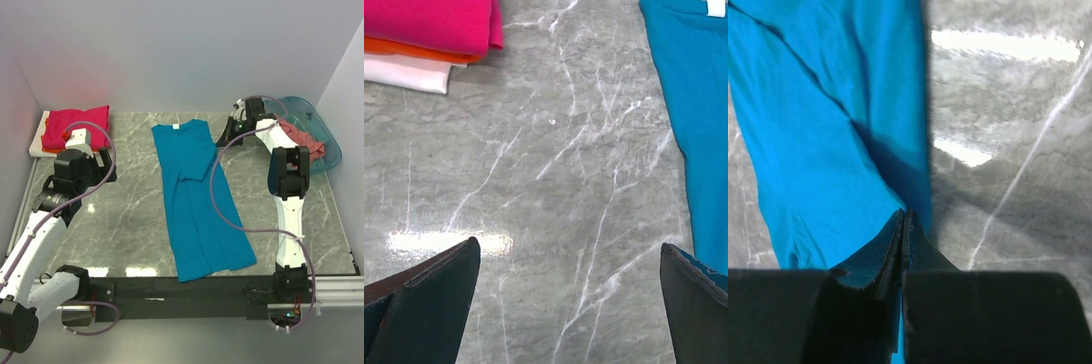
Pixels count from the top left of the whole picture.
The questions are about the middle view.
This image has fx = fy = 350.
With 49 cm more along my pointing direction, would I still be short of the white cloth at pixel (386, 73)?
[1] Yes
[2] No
2
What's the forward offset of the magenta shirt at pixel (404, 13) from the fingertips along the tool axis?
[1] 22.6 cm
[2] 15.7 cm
1
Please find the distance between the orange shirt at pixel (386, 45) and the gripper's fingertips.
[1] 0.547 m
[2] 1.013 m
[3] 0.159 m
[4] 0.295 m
4
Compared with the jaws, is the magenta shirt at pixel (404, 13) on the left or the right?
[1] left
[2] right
1
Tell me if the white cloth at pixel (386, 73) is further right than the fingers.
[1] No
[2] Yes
1
